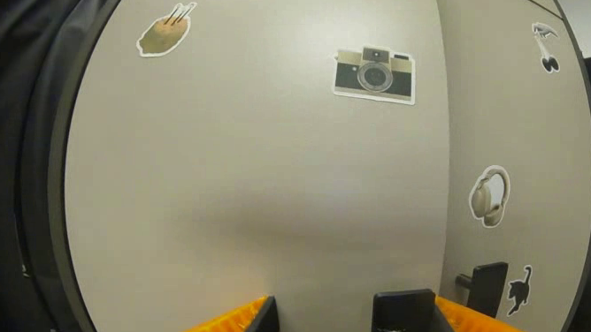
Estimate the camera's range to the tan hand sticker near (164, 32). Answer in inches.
Approximately 6.0 inches.
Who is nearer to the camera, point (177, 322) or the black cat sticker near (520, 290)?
Point (177, 322).
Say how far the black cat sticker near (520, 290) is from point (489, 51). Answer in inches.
Approximately 9.6 inches.
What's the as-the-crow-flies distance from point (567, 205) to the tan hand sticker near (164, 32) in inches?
Approximately 14.6 inches.
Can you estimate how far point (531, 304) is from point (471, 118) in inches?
Approximately 8.3 inches.
